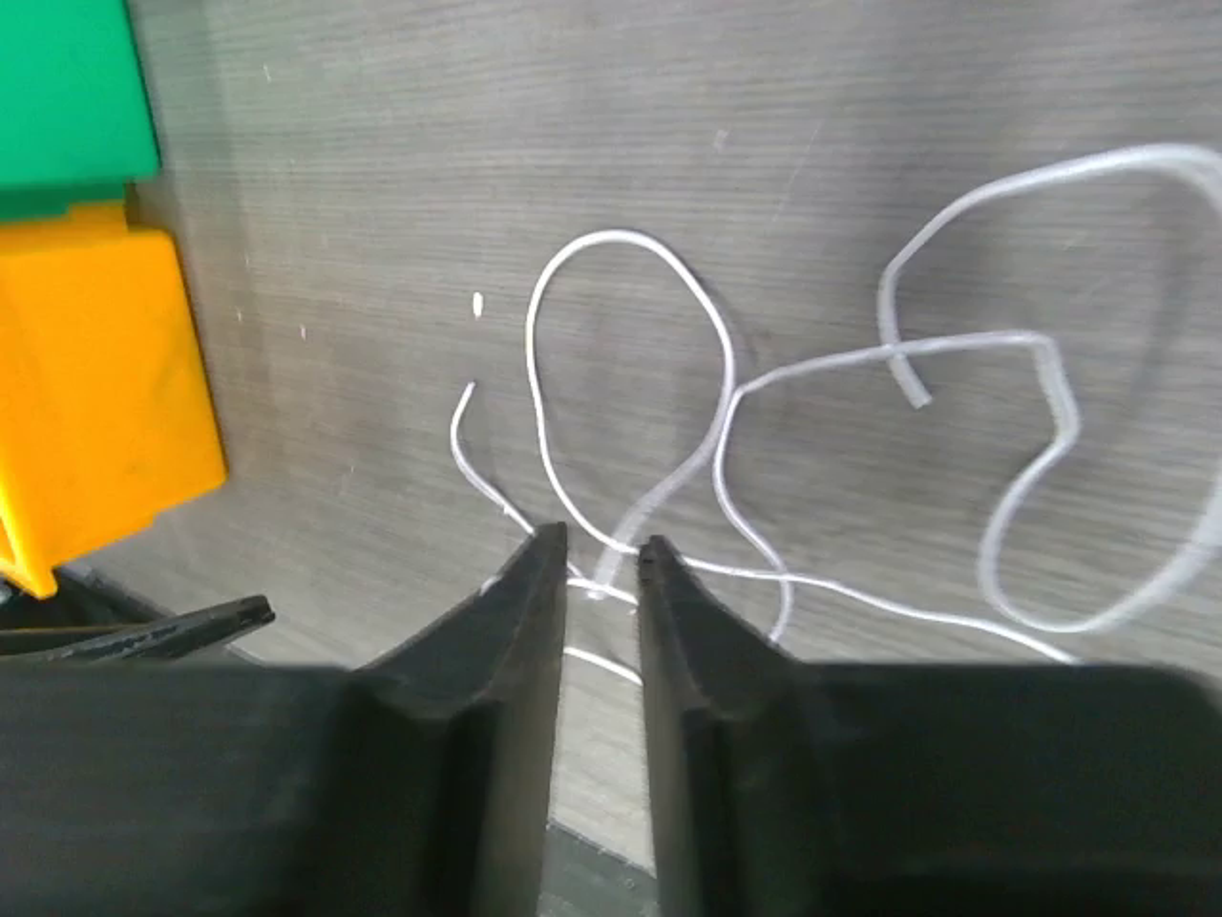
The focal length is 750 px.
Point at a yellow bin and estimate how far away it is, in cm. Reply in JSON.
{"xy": [107, 425], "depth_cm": 25.8}
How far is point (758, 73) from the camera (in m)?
0.14
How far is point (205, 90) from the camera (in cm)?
23.2
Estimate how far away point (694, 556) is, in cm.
19.5
